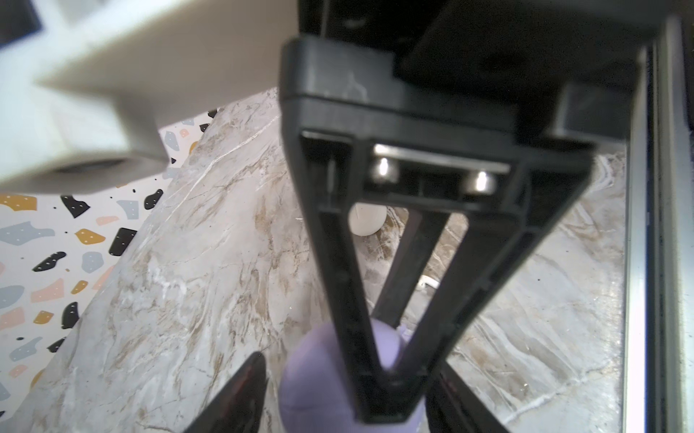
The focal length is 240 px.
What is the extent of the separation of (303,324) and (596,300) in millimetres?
248

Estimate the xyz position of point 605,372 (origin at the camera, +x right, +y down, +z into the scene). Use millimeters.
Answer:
(175, 90, 161)

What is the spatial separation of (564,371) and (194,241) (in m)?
0.48

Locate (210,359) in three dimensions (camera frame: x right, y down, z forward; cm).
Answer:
(-15.9, 14.8, 29.4)

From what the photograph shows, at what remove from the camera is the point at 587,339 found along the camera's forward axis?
17.1 cm

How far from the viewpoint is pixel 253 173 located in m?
0.42

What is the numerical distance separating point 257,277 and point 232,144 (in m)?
0.30

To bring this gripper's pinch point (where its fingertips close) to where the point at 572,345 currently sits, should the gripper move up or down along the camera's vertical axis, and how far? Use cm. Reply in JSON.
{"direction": "down", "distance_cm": 2.7}

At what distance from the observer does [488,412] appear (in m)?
0.06

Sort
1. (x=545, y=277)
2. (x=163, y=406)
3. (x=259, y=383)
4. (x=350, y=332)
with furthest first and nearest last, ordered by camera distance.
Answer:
(x=163, y=406)
(x=545, y=277)
(x=259, y=383)
(x=350, y=332)

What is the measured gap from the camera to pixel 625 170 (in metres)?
0.21

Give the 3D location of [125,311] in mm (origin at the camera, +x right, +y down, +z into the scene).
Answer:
(-362, 129, 406)

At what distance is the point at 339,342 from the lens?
63mm

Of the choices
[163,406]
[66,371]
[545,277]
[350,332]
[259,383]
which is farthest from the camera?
[66,371]

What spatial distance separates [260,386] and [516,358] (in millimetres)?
189

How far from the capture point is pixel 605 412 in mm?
154

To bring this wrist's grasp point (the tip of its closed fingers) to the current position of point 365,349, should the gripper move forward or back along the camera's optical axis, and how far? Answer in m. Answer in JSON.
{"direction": "back", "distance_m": 0.030}

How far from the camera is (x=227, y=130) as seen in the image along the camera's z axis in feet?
1.75

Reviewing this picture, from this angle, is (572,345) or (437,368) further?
(572,345)

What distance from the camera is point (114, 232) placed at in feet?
1.62

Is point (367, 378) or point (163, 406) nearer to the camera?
point (367, 378)

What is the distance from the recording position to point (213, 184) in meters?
0.46

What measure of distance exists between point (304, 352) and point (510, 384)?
180mm

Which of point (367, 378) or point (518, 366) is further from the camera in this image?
point (518, 366)

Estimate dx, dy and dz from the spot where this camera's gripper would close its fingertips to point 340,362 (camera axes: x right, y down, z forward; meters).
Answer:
(0.000, -0.012, -0.018)

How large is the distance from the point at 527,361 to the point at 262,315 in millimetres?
257

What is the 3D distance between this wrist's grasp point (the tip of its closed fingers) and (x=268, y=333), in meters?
0.21
